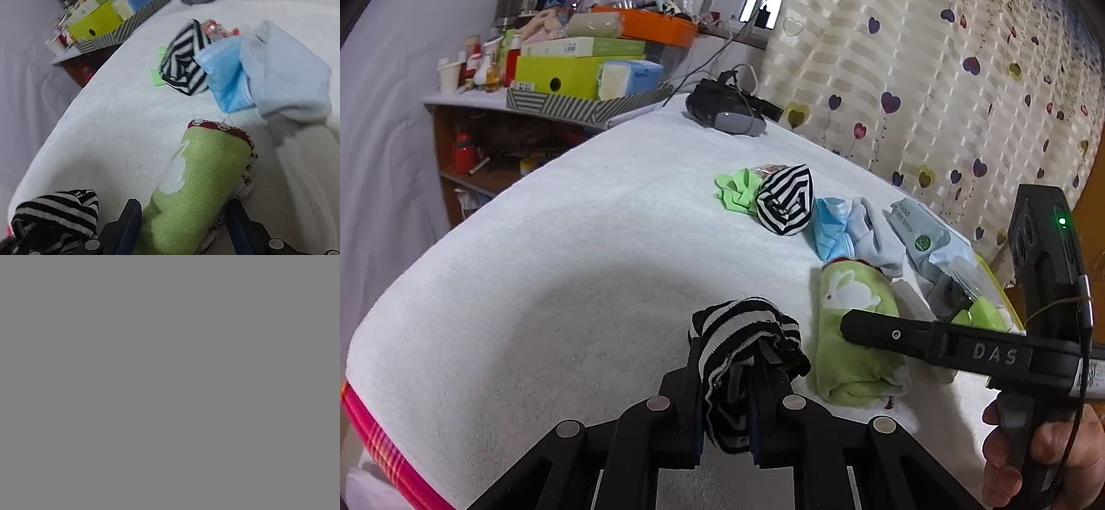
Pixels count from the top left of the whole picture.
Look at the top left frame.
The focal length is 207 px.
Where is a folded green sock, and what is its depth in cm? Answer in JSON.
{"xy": [193, 196], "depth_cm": 10.0}
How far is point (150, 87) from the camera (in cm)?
23.5
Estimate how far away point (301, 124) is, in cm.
11.6
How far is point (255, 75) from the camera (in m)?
0.128
